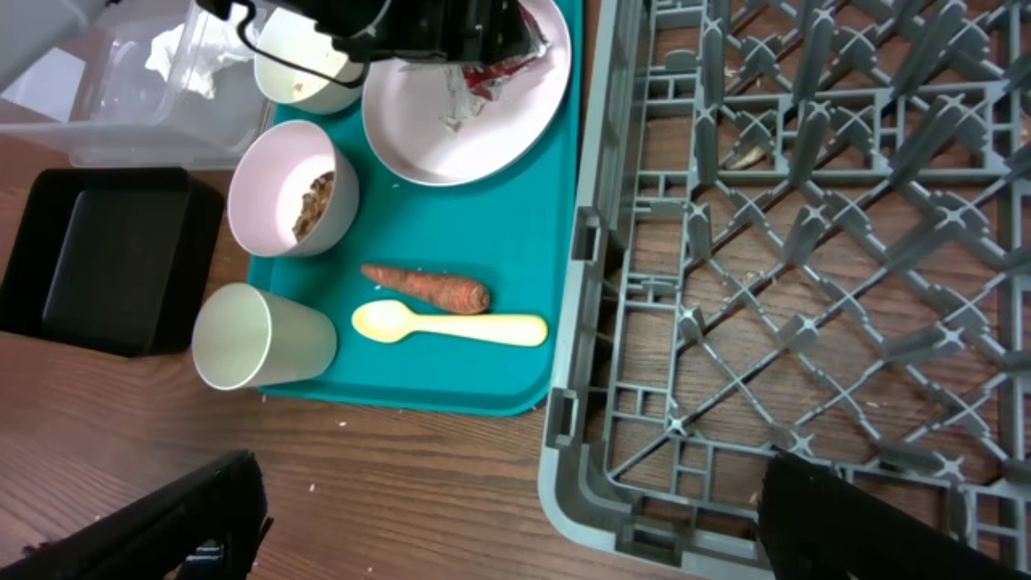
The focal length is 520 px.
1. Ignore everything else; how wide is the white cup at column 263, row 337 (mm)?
66
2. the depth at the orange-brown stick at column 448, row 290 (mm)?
382
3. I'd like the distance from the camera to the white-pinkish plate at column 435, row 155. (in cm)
43.5
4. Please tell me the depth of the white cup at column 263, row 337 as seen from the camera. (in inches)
15.1
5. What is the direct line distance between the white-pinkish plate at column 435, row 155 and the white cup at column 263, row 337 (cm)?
19.6
